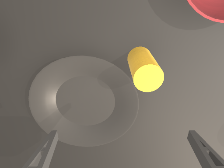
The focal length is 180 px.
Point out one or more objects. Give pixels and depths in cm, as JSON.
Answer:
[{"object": "cylinder", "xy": [144, 70], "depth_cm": 21.0}, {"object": "plate", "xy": [83, 100], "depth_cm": 31.0}]

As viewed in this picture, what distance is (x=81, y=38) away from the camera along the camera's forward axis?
263 millimetres

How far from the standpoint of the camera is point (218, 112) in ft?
1.093

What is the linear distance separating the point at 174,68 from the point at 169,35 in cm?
5.4

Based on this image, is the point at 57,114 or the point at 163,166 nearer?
the point at 57,114

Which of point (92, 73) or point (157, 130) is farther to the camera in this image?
point (157, 130)

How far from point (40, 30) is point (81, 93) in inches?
4.59

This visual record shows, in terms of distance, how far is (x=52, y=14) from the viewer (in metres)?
0.247

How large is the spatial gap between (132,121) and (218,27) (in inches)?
7.84

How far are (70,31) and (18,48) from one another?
84mm

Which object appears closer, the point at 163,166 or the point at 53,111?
the point at 53,111

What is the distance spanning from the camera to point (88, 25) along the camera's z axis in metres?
0.255

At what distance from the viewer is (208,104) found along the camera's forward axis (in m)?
0.325

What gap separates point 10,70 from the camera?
0.285 meters

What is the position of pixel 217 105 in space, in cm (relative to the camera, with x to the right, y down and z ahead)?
(19.2, 4.0, 32.6)

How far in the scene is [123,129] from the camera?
1.066ft

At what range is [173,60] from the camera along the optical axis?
283 millimetres

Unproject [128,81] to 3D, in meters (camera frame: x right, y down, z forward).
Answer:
(0.026, -0.004, 0.278)
